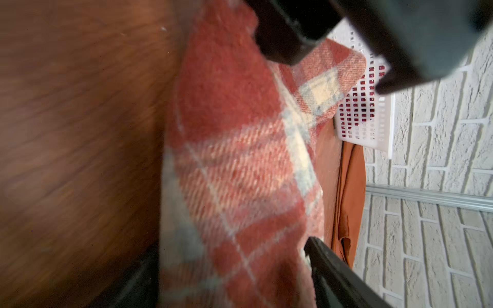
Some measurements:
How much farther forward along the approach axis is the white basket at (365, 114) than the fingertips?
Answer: 29.5 centimetres
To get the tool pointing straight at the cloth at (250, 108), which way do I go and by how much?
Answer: Right 0.3 centimetres, then up 7.1 centimetres
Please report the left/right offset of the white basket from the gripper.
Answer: Right 25.7 centimetres
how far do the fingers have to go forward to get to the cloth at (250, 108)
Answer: 0.9 centimetres
